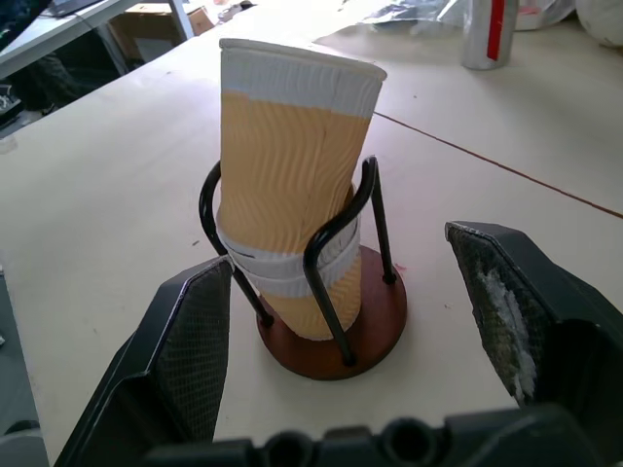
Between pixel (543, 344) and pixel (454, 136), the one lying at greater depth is pixel (454, 136).
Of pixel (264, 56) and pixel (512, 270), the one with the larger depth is pixel (264, 56).
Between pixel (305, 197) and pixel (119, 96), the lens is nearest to pixel (305, 197).
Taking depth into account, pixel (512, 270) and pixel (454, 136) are 13.3 inches apart.
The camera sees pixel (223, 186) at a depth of 6.7 inches.
